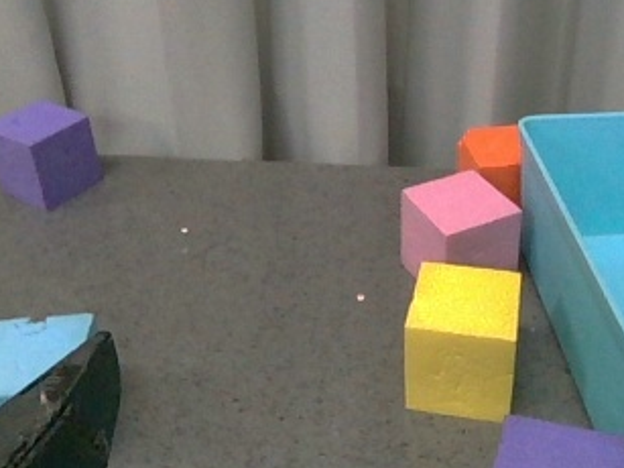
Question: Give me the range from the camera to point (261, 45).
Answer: 692 mm.

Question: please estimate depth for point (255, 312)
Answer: 541 mm.

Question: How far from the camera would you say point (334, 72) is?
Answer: 666 mm.

